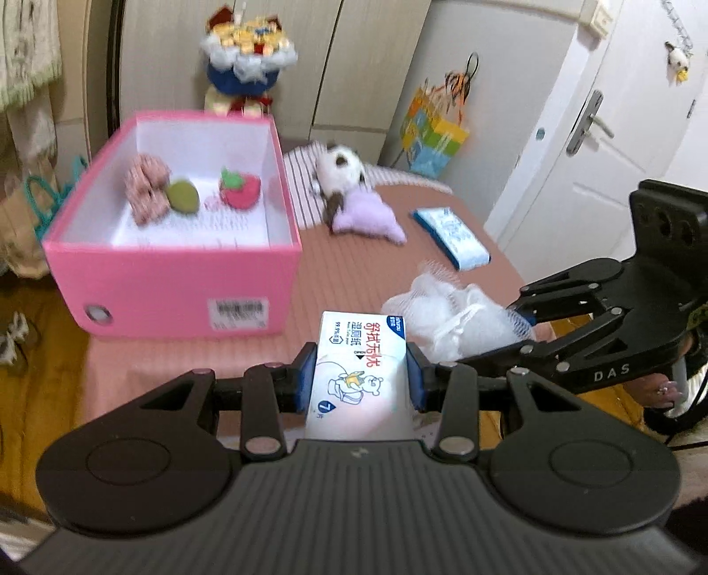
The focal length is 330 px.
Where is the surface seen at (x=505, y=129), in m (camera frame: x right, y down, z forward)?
(0.410, -0.397, 0.787)

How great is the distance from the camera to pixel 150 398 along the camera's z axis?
2.79 inches

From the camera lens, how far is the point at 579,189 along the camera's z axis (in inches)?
35.49

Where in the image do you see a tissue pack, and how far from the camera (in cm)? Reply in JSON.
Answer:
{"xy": [359, 367], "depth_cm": 14.3}

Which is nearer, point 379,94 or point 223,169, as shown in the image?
point 223,169

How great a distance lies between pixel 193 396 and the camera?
0.075 metres

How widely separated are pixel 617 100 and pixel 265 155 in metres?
1.020

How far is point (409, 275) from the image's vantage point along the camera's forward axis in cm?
42.5

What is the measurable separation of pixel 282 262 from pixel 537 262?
46.00 inches

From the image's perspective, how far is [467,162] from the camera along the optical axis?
93.9 cm

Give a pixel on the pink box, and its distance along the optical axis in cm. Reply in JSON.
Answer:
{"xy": [177, 261], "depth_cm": 20.3}

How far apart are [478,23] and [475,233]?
801 millimetres

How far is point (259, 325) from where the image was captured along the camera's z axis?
0.279 meters

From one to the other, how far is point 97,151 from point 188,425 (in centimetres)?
139.7

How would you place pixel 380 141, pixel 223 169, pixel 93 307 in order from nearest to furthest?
pixel 93 307
pixel 223 169
pixel 380 141

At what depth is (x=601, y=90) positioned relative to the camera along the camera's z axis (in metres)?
0.637

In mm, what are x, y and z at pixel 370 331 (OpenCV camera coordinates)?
(6, 29, 160)

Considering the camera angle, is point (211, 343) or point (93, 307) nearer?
point (93, 307)

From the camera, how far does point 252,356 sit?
28.0 centimetres
